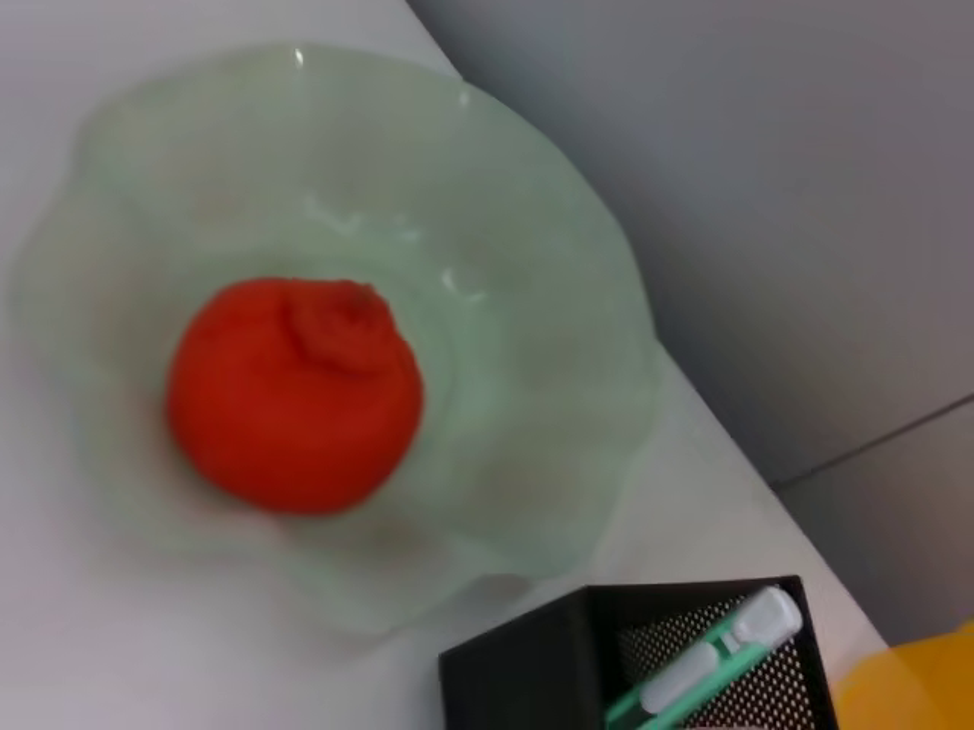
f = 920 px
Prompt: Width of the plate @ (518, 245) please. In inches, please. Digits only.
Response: 9.3

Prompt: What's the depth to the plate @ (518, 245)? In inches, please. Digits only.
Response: 15.2

